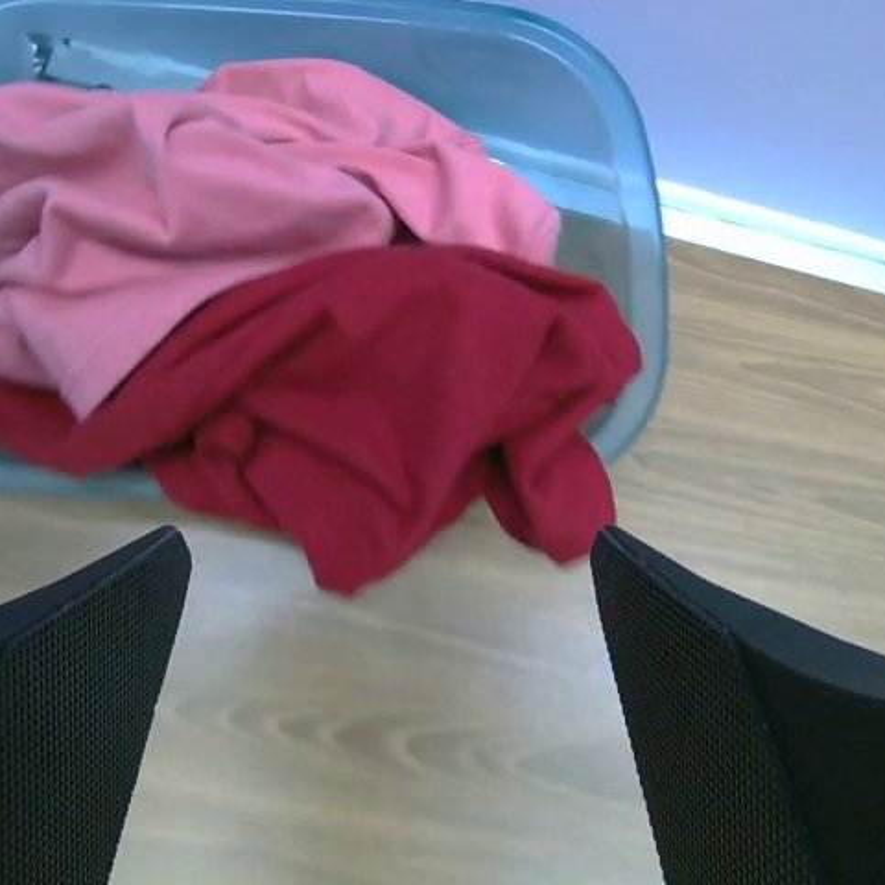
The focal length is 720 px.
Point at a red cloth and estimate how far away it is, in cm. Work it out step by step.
Position in the image: (343, 401)
Edge pixels: (51, 467), (629, 379)
Size in pixels = sqrt((629 - 51)^2 + (467 - 379)^2) = 585 px
Real size: about 22.6 cm
Depth = focal length * real size / size in pixels = 720 * 22.6 / 585 = 27.8 cm
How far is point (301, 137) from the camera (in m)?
0.344
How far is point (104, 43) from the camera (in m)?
0.347
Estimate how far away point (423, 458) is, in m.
0.259
